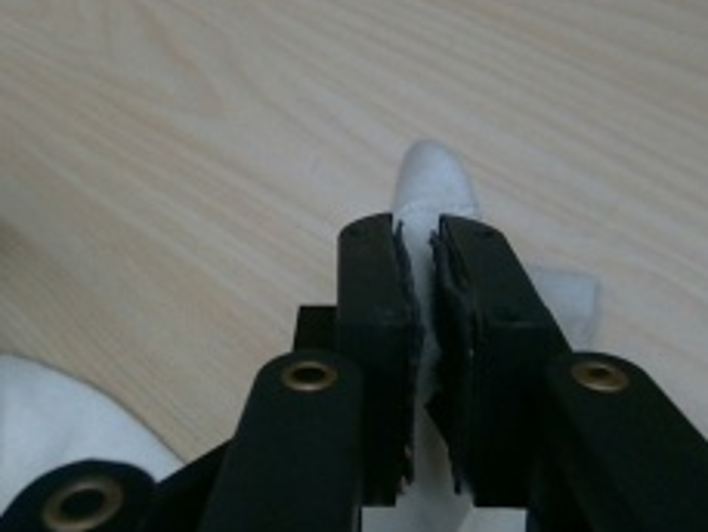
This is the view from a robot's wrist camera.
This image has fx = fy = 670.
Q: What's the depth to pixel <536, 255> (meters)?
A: Approximately 0.20 m.
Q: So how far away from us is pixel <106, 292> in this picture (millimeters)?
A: Estimated at 208 mm.
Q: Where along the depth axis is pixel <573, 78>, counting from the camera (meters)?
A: 0.22 m or so.
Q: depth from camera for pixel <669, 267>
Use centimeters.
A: 19 cm, roughly.
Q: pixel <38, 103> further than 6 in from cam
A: Yes.
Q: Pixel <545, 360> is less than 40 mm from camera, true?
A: No.
